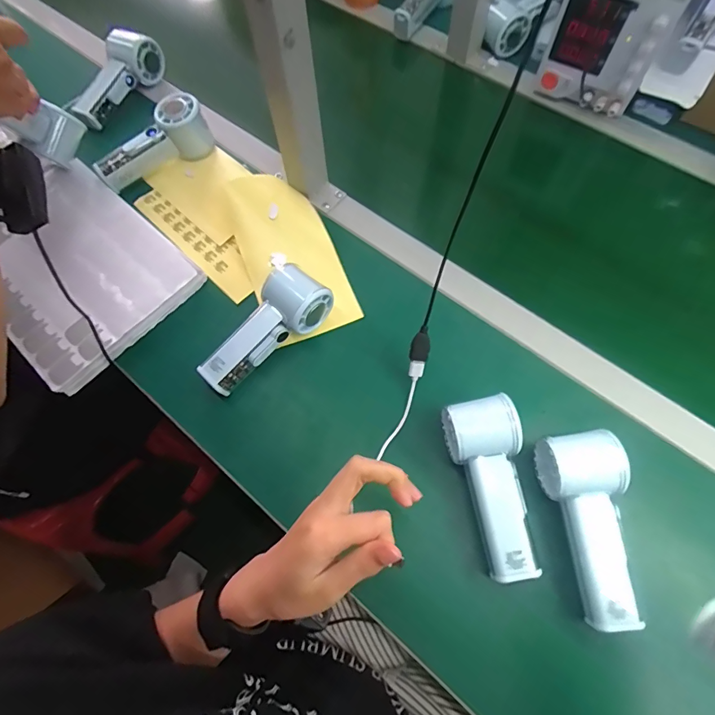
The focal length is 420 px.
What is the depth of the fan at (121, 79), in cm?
58.2
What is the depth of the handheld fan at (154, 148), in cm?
52.9
